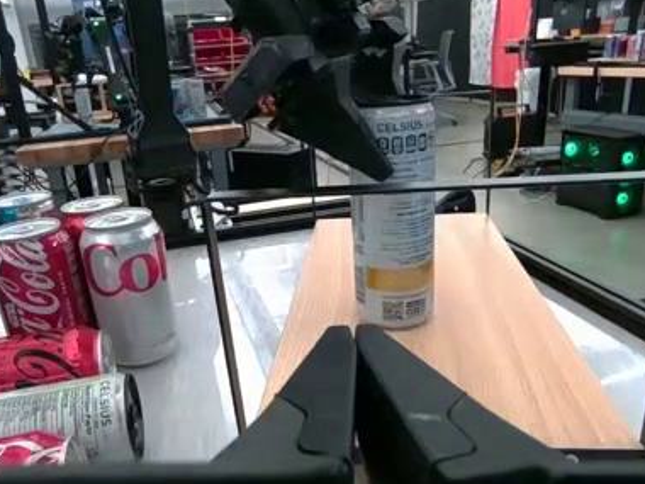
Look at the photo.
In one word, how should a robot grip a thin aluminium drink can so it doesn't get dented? Gently
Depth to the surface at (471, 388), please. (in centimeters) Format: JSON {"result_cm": 31.0}
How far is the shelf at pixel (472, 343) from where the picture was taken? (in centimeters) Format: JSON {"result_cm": 35.4}
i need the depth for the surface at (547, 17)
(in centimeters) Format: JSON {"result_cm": 385.8}
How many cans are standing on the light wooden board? Just one
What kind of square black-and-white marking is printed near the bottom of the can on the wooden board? A QR code
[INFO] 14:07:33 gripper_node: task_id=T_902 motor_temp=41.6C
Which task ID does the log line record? T_902
